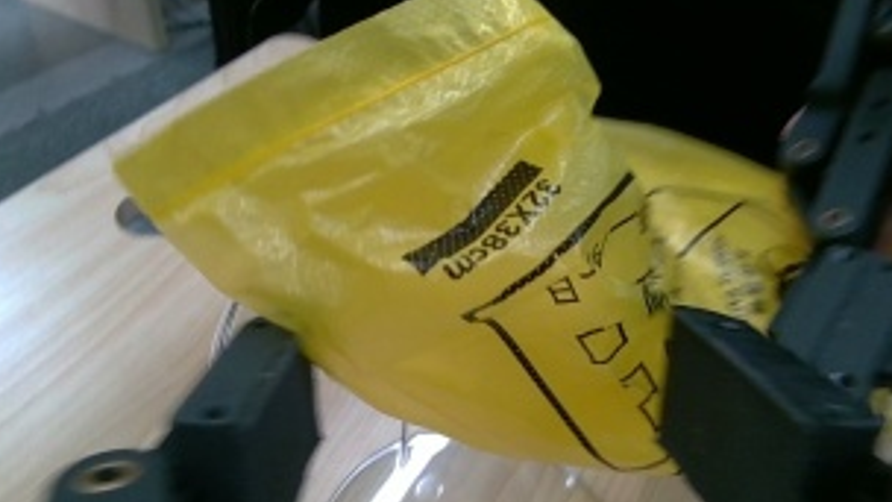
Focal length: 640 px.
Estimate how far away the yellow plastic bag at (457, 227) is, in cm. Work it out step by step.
Physical size ≈ 6.1 cm
Edge pixels: (344, 380), (585, 58)
Size in pixels = √((585 − 344)² + (380 − 58)²) = 402 px
Depth = focal length × physical size ÷ size in pixels = 640 × 6.1 ÷ 402 = 9.7 cm
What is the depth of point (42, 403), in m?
0.31
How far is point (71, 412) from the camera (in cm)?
30.9
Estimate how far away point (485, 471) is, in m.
0.31
